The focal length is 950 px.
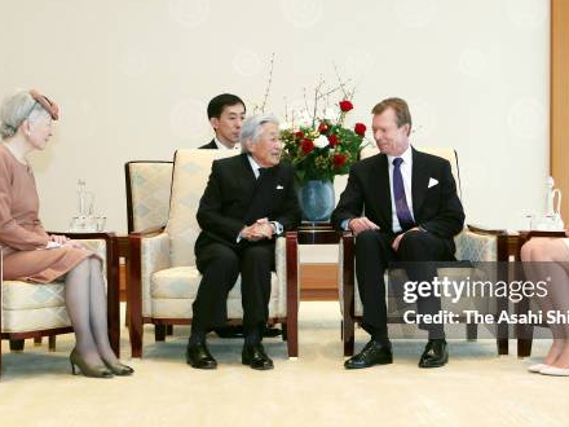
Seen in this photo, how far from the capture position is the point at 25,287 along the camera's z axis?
4.48 m

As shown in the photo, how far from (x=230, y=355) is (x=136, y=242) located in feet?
2.61

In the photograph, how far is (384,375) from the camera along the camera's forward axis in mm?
4444

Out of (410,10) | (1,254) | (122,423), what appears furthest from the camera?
(410,10)

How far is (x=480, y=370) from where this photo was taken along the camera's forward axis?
4.56 m

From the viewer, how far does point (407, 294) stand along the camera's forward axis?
481 cm

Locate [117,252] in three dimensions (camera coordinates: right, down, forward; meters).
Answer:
(-0.87, 0.21, 4.99)

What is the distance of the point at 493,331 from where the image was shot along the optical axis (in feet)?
17.5

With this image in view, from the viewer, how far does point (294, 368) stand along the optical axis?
470 cm

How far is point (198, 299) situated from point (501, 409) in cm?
174

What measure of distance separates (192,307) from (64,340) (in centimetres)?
123

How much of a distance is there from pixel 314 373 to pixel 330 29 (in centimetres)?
378

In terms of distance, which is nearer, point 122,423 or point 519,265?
point 122,423

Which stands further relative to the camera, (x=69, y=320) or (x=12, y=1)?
(x=12, y=1)

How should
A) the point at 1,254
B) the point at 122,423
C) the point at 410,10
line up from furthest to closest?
the point at 410,10
the point at 1,254
the point at 122,423

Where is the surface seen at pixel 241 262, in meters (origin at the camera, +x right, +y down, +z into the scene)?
(-0.22, 0.25, 4.88)

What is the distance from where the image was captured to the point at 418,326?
15.9 feet

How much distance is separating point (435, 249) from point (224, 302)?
3.61ft

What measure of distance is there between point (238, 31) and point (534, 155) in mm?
2580

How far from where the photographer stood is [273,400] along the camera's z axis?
3.88m

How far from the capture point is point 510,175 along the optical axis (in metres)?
7.64

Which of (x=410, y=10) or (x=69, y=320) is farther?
(x=410, y=10)

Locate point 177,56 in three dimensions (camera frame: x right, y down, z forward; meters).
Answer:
(-0.85, -1.25, 7.60)
